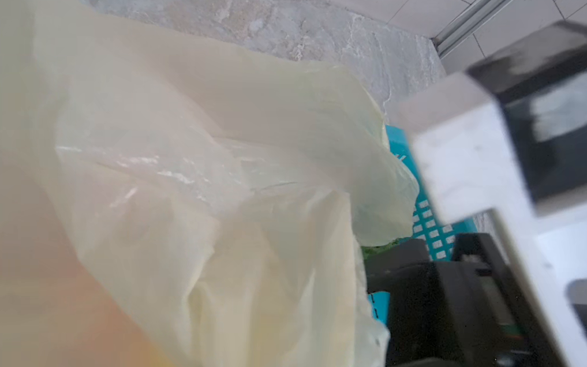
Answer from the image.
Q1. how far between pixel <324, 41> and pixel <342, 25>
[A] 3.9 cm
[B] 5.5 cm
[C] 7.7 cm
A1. C

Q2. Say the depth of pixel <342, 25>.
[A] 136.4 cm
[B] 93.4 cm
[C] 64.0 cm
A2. C

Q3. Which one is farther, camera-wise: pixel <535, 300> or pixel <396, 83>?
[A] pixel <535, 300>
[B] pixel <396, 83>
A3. B

